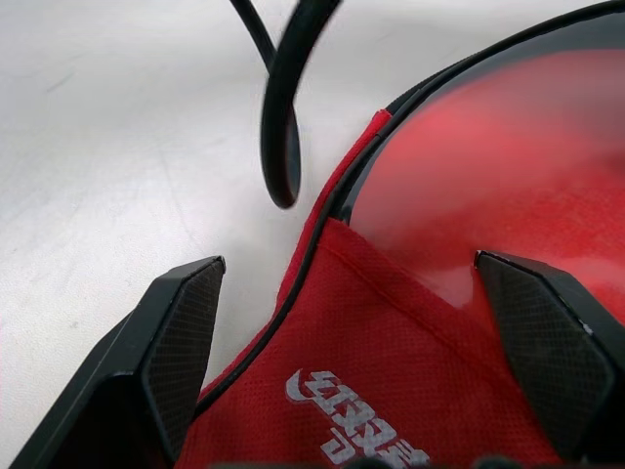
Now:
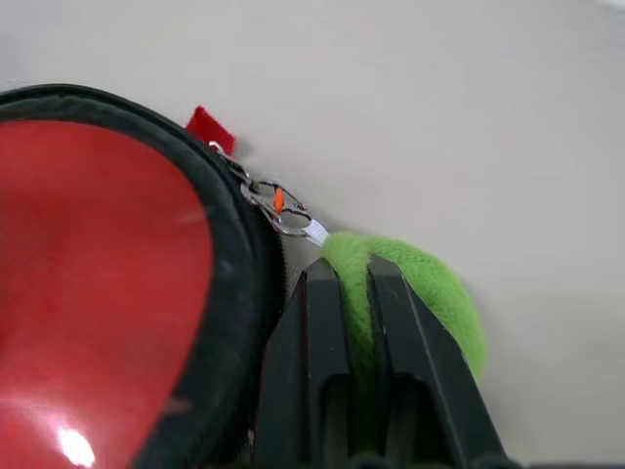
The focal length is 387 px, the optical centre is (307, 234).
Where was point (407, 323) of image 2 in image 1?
on the gripper
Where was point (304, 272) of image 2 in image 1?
on the gripper
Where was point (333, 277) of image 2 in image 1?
on the gripper
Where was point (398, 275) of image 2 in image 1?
on the gripper
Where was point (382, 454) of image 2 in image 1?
on the gripper
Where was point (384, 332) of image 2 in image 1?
on the gripper
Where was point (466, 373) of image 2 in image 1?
on the gripper
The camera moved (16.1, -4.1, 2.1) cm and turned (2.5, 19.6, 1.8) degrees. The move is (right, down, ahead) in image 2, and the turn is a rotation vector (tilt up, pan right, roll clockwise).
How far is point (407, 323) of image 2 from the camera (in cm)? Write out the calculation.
Match in image 1: it moves with the camera, so can't triangulate
Depth by eye ≈ 6.7 cm
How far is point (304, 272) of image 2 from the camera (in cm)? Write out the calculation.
Match in image 1: it moves with the camera, so can't triangulate
Depth by eye ≈ 8.3 cm
